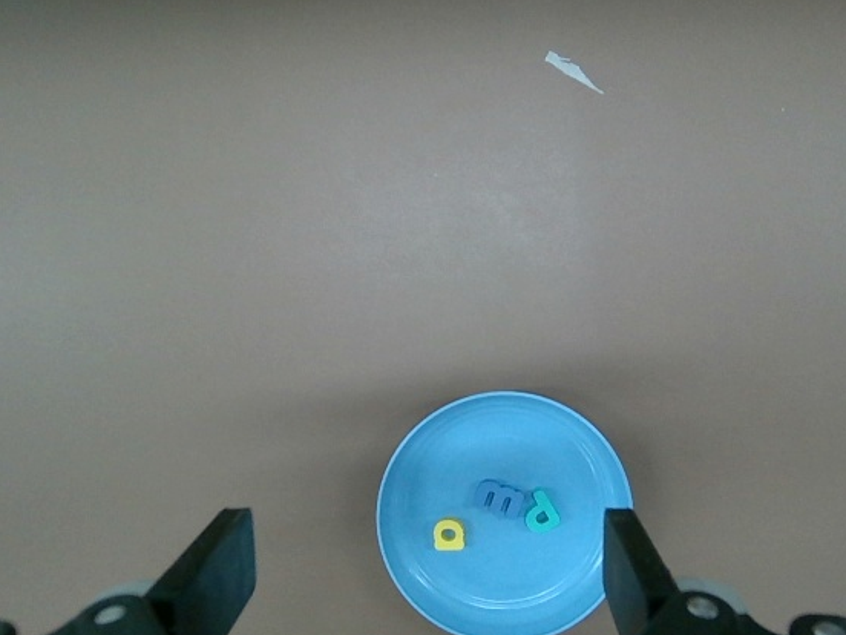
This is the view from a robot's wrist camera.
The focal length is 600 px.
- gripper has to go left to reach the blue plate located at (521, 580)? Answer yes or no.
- no
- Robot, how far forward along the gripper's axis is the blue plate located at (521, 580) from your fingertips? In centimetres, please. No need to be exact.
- 29 centimetres
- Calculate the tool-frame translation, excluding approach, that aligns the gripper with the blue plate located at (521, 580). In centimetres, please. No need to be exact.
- 5 centimetres to the right; 19 centimetres down
